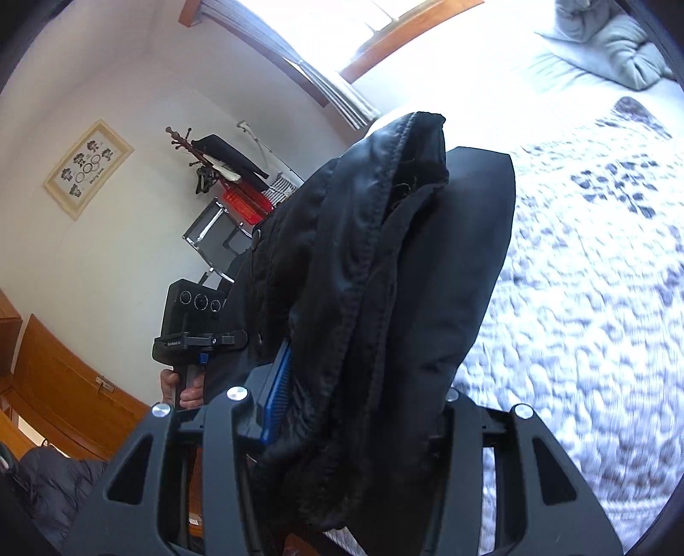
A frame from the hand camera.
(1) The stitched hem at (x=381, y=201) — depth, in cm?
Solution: 7.6 centimeters
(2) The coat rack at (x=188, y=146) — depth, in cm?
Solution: 183.5 centimeters
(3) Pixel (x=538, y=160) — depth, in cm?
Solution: 34.4 centimeters
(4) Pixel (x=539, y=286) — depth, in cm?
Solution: 23.9 centimeters
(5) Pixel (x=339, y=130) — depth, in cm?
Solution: 219.9 centimeters
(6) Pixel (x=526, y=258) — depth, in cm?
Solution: 27.5 centimeters
